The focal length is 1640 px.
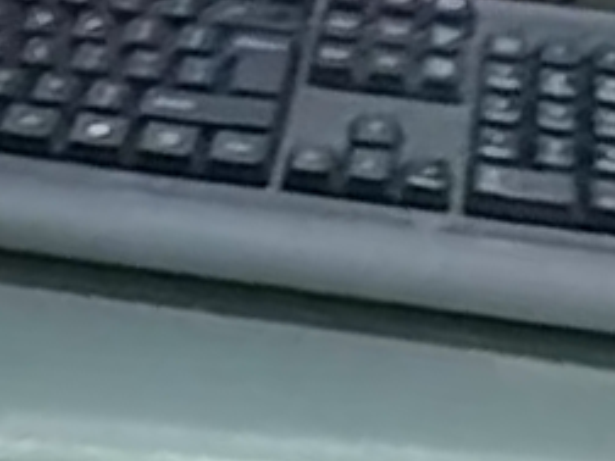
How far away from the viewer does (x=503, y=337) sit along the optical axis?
0.513m

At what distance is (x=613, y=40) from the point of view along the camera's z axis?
606 millimetres

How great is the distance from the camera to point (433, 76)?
0.587 meters

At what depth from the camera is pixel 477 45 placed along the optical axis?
1.967ft

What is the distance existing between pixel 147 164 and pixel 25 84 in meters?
0.063

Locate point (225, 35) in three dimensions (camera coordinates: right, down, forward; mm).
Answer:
(-30, -72, 599)

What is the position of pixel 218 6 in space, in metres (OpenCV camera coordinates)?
(-0.033, -0.084, 0.611)

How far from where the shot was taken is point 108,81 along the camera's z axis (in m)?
0.573

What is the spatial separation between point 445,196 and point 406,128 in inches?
1.33

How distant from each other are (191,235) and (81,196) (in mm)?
38

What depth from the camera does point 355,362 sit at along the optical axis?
521 mm

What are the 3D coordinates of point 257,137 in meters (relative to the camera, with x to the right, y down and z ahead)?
(-0.017, -0.031, 0.554)

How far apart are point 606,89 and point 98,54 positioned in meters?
0.182

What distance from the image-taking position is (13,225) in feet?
1.771

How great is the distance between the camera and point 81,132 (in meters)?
0.551

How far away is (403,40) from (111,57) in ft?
0.351

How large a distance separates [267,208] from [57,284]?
0.243 ft

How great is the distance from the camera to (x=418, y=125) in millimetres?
572
